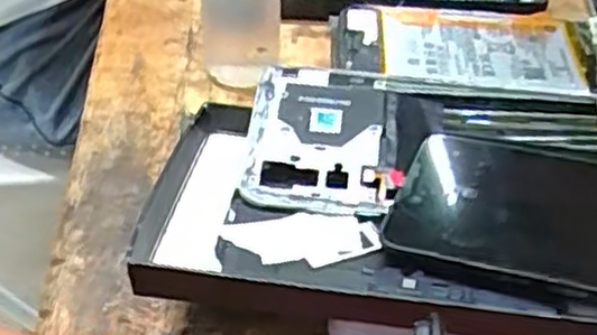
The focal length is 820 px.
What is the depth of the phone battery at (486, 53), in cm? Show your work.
Edge pixels: (383, 44), (580, 61)
Real size ≈ 9.1 cm
Size in the image = √((580 - 383)² + (61 - 44)²) = 198 px
Depth = focal length · real size / size in the image = 820 · 9.1 / 198 = 37.7 cm
